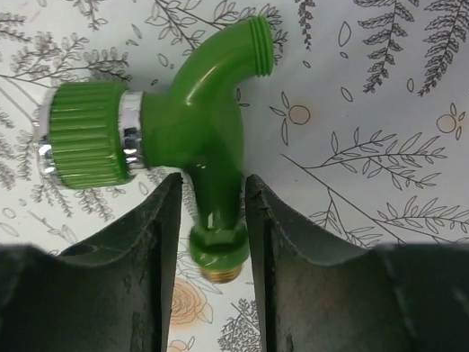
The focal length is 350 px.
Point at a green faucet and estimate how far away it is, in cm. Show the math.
Position in the image: (102, 132)
Opposite edges: (36, 123), (243, 150)
Span in the image = √((243 − 36)² + (150 − 123)²) = 209 px
Real span ≈ 7.4 cm
Depth = focal length × real span / span in the image = 350 × 7.4 / 209 = 12.4 cm
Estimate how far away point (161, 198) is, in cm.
11.3
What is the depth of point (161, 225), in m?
0.09
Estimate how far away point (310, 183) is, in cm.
15.1
